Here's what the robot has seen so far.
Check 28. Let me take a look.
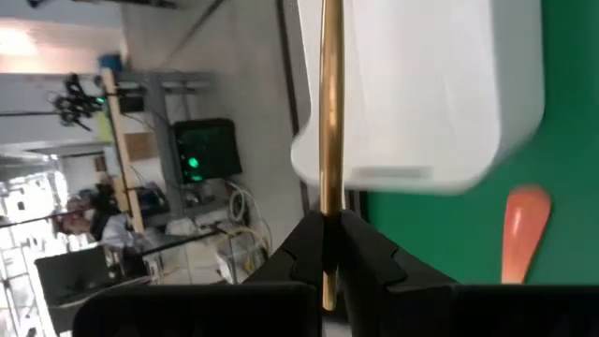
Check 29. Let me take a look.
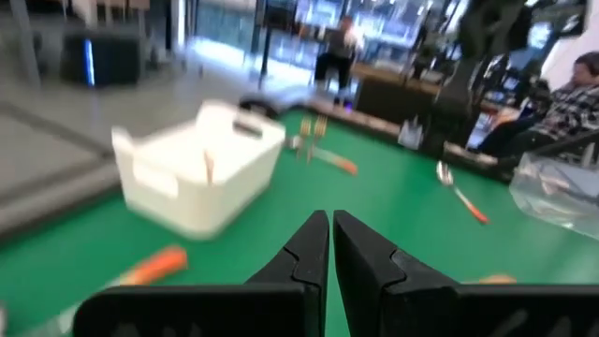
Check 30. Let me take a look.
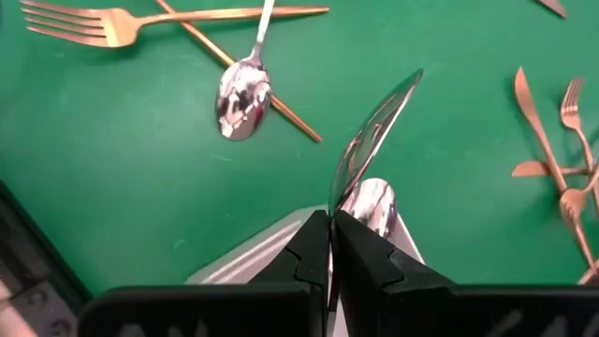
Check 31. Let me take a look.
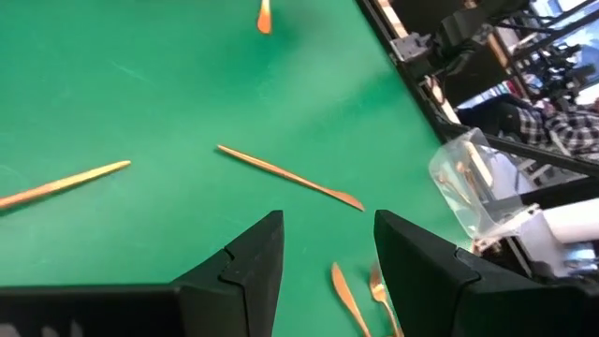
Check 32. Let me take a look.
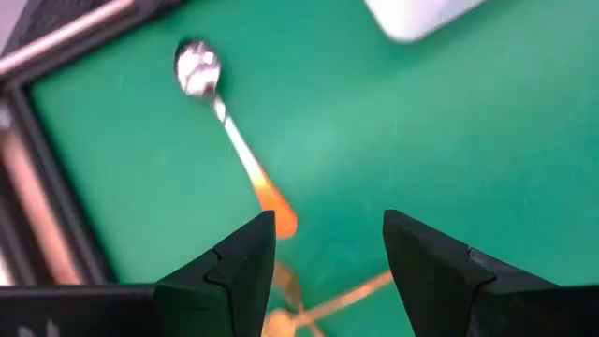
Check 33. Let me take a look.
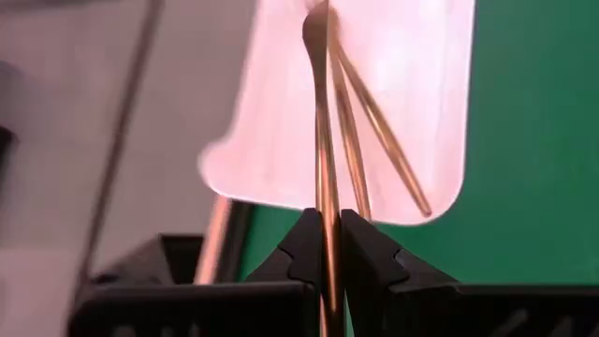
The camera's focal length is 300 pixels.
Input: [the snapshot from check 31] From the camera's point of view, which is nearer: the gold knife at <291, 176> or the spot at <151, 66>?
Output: spot at <151, 66>
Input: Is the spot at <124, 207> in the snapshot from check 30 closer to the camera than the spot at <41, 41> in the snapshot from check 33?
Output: yep
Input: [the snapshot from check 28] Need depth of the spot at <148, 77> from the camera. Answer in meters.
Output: 2.51
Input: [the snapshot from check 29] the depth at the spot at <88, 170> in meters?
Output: 1.81
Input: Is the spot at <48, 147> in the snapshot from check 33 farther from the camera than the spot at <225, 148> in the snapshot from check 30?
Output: yep
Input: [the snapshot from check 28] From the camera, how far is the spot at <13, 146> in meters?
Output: 3.27
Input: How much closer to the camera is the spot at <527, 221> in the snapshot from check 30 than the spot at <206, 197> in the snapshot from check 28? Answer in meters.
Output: 2.65
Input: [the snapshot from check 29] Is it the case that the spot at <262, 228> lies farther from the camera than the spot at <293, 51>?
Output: nope
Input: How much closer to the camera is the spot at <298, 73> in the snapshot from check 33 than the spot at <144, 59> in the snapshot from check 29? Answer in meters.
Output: 3.11
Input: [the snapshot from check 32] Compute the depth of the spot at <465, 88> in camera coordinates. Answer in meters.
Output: 0.27
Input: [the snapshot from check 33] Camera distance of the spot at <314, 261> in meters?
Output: 0.07
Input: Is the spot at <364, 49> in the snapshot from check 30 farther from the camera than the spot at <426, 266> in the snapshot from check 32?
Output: yep
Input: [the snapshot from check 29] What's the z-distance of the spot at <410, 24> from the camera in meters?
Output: 4.12
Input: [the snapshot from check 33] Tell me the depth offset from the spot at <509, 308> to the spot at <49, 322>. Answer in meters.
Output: 1.47
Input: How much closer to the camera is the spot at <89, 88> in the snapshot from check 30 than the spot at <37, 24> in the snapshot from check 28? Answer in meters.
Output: 3.36
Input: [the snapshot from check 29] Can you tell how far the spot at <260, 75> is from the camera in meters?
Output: 4.87
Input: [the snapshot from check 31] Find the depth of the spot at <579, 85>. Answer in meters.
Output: 1.98
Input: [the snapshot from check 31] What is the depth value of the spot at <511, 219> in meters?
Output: 0.61
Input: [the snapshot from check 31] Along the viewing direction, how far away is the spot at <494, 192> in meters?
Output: 0.67
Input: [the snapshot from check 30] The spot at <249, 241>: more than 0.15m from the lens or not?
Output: yep
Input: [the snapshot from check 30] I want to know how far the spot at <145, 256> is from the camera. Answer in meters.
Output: 0.19
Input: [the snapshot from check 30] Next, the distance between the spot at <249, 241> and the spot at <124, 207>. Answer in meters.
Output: 0.08
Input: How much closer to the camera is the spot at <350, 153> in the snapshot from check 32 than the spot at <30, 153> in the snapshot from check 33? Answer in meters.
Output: 1.60
